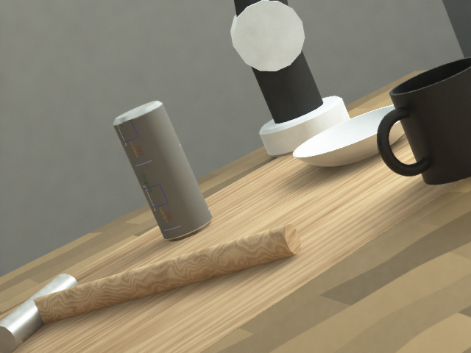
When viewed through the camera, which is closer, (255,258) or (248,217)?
(255,258)

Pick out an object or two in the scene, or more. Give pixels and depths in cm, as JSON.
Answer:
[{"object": "hammer", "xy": [143, 282], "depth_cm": 95.9}, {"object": "bowl", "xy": [346, 137], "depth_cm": 121.8}]

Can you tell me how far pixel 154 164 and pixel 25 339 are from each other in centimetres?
21.9

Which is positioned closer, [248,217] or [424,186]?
[424,186]

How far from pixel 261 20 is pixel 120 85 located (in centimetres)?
328.2

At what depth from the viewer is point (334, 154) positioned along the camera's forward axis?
1110mm

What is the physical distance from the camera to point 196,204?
3.699 feet

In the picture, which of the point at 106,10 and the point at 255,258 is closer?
the point at 255,258

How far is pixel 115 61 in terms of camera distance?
4514 mm

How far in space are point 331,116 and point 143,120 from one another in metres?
0.291

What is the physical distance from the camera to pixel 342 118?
1328 millimetres

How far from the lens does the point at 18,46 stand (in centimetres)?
452.5

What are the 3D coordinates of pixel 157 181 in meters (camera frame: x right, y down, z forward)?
(-0.076, 0.005, 1.115)

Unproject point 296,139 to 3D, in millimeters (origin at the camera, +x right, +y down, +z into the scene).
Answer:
(70, -43, 1311)

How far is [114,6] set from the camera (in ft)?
14.656

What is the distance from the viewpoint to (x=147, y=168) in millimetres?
1114

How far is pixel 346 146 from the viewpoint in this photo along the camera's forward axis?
110.1 centimetres

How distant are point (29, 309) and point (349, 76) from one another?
3554 mm
